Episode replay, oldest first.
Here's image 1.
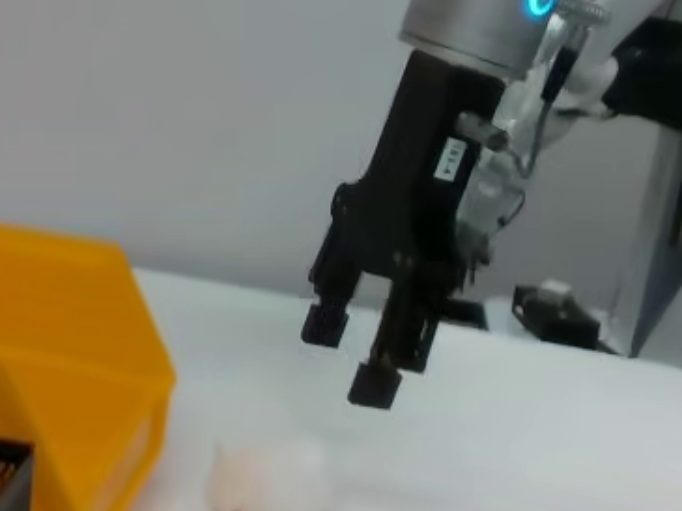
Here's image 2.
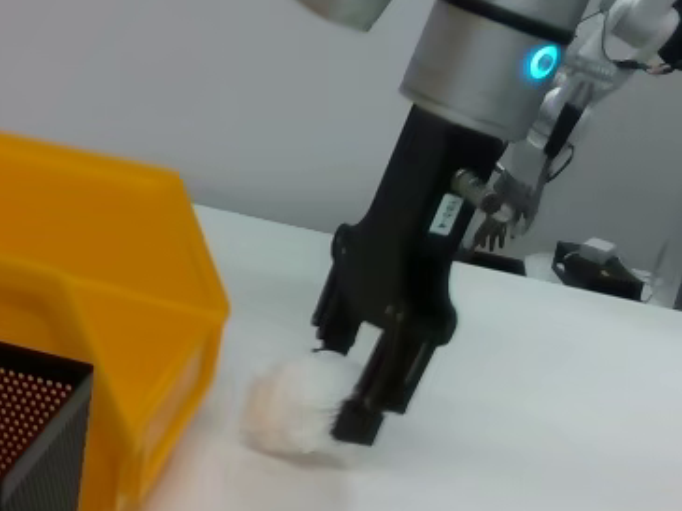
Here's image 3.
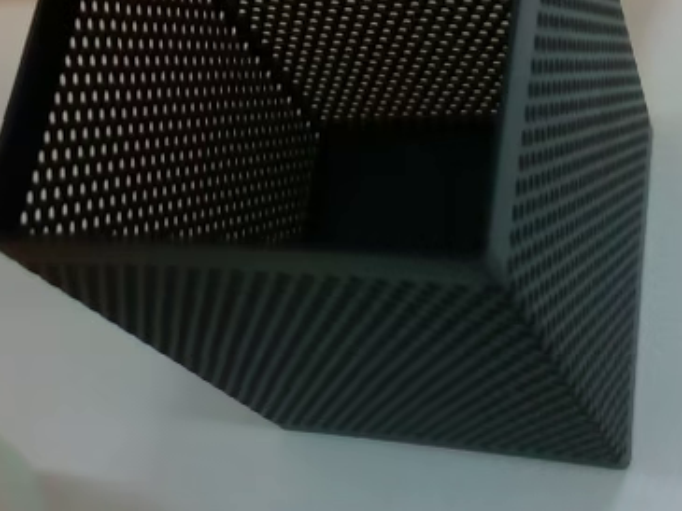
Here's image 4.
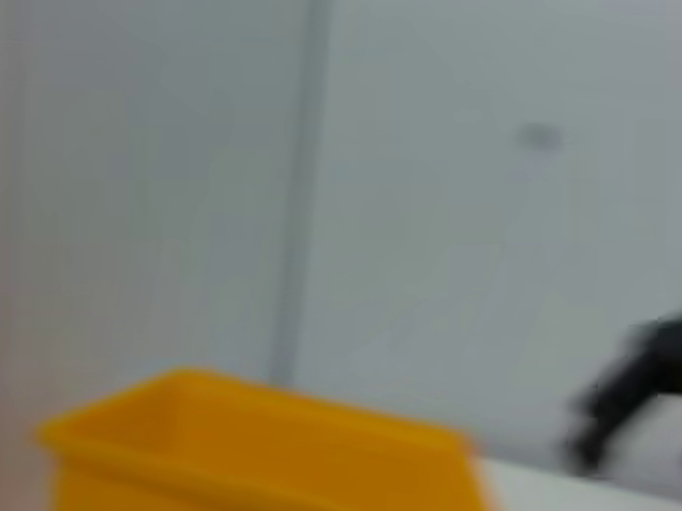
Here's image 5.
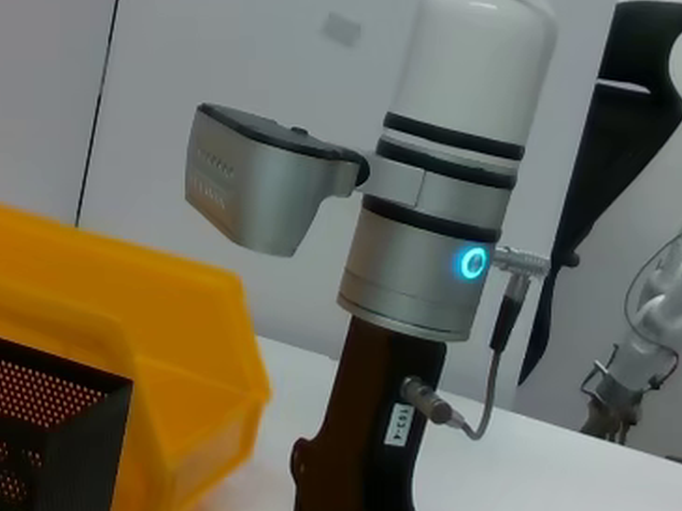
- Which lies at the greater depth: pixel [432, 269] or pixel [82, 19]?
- Pixel [82, 19] is more distant.
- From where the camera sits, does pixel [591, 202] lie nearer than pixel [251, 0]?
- no
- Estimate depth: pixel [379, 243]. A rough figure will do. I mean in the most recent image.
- Around 45cm.
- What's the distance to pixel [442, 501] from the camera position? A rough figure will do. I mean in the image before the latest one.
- 62cm, roughly.
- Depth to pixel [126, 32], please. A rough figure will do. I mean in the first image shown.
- Maybe 82cm.
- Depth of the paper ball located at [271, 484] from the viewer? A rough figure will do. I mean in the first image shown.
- Somewhere near 53cm.
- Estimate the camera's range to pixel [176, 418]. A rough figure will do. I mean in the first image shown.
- Around 63cm.
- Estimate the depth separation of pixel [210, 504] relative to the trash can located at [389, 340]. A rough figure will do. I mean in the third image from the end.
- About 8cm.
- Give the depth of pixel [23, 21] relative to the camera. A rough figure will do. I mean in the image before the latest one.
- It's about 63cm away.
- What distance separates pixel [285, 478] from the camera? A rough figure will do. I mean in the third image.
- That's 24cm.
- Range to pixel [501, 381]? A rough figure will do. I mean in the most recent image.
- Its depth is about 95cm.
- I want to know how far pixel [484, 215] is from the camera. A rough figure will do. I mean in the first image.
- The camera is 205cm from pixel [484, 215].
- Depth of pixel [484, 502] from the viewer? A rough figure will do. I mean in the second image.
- Approximately 53cm.
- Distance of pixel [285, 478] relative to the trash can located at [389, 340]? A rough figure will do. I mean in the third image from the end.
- roughly 9cm
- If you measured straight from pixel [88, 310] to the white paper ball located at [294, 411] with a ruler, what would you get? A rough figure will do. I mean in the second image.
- Just about 11cm.
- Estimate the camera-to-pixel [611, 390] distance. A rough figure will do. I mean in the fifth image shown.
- The depth is 210cm.
